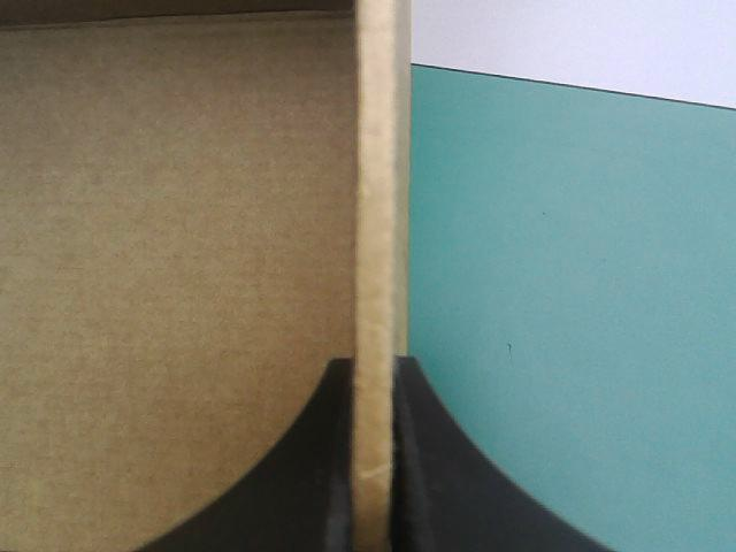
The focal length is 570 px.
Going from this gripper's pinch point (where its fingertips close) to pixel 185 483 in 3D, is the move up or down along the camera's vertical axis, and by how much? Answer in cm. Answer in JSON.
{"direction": "down", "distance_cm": 4.1}

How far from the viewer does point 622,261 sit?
387mm

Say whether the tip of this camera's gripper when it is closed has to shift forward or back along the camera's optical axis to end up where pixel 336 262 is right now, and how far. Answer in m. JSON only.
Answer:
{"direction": "forward", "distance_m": 0.055}

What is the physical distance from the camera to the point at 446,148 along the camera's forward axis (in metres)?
0.45

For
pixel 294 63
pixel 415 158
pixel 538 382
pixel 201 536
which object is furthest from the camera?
pixel 415 158

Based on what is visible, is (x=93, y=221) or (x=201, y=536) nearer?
(x=201, y=536)

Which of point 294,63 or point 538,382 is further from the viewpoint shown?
point 538,382

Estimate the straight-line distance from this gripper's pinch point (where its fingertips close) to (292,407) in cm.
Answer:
6.3

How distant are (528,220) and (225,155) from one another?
28.3 cm

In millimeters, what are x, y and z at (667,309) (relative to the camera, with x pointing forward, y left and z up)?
(370, -194, -39)

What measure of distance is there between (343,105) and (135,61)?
67 mm

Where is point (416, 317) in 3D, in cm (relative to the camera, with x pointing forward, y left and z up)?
(39.9, -3.5, -4.9)

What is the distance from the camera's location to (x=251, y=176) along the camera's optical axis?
177 millimetres

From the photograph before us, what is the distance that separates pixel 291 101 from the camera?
17.7 cm

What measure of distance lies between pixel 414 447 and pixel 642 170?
0.39 meters

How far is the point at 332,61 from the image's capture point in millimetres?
177

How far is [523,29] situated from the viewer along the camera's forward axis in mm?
468

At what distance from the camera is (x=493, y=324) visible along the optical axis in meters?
0.39

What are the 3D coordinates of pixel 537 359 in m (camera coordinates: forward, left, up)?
(0.373, -0.112, -0.072)

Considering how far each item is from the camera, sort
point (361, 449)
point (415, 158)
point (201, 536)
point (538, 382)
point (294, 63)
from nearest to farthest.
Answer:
point (201, 536), point (361, 449), point (294, 63), point (538, 382), point (415, 158)

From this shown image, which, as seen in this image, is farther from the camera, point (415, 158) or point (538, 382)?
point (415, 158)

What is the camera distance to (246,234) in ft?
0.58

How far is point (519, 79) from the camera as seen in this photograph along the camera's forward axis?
45.6 cm

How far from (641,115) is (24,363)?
0.42m

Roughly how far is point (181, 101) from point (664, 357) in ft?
1.07

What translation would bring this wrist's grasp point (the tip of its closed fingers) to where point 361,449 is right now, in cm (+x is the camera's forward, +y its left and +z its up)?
(-3.9, 0.2, 0.3)

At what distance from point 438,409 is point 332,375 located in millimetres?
22
